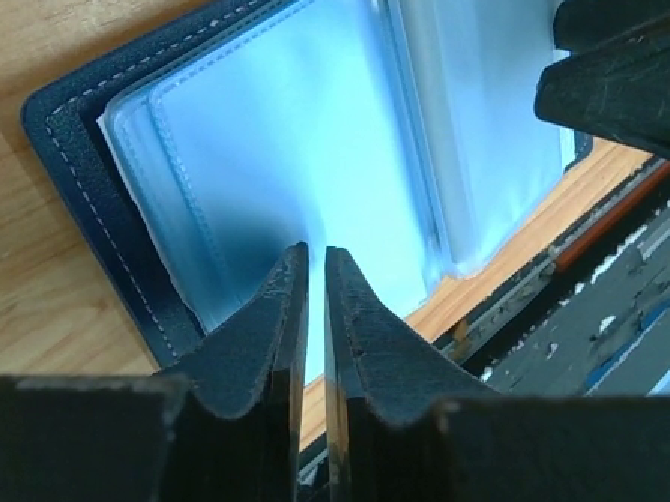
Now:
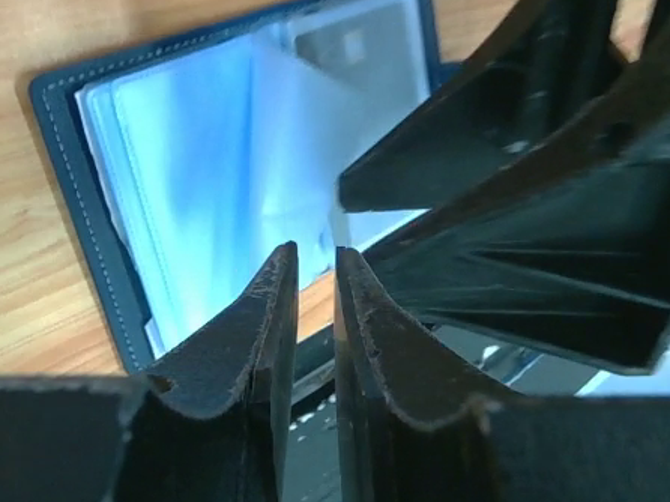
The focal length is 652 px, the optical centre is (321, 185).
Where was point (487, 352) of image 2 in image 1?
[612, 310]
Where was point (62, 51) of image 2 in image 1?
[66, 43]
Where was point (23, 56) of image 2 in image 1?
[9, 61]
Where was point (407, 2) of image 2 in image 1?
out of view
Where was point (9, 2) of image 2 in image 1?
out of view
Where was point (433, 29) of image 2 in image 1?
out of view
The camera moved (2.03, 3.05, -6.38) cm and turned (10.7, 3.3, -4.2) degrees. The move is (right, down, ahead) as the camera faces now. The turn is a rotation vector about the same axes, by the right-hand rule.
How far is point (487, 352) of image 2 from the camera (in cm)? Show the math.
Same point in image 1: (612, 310)
Lens distortion: small
With the camera's turn undone = (612, 310) rotated by (-10.7, -3.3, 4.2) degrees = (569, 459)
Disparity in y = 459 − 352 = 107 px
Pixels from centre = 459 − 185 = 274 px
Depth = (focal length × move down − pixels from centre × move ahead) ÷ disparity = (652 × 3.05 − 274 × (-6.38)) ÷ 107 = (1988.6 − (-1748.12)) ÷ 107 = 3736.72 ÷ 107 = 34.9 cm
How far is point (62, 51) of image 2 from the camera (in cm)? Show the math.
Same point in image 1: (66, 43)
Lens distortion: small
With the camera's turn undone = (66, 43) rotated by (-10.7, -3.3, 4.2) degrees = (36, 146)
Disparity in y = 146 − 51 = 95 px
Pixels from centre = 146 − 185 = -39 px
Depth = (focal length × move down − pixels from centre × move ahead) ÷ disparity = (652 × 3.05 − (-39) × (-6.38)) ÷ 95 = (1988.6 − 248.82) ÷ 95 = 1739.78 ÷ 95 = 18.3 cm
